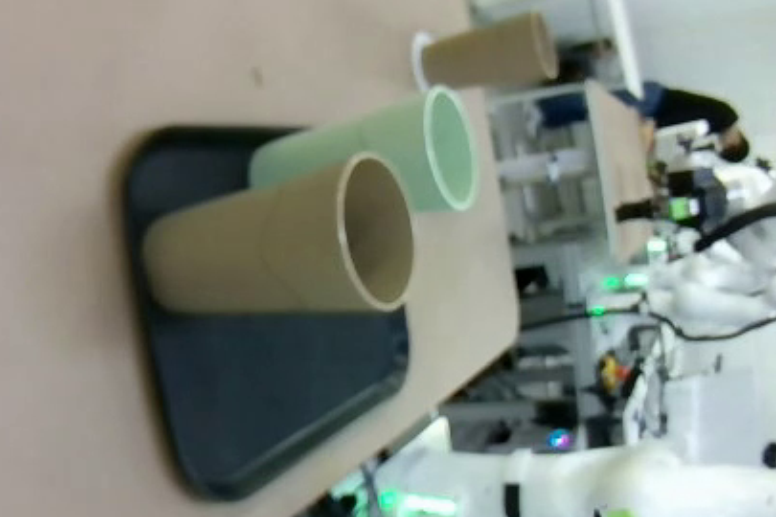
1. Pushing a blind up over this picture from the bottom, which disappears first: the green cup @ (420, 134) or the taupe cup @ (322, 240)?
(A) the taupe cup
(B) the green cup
(A) the taupe cup
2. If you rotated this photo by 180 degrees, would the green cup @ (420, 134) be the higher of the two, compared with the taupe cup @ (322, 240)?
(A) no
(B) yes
(A) no
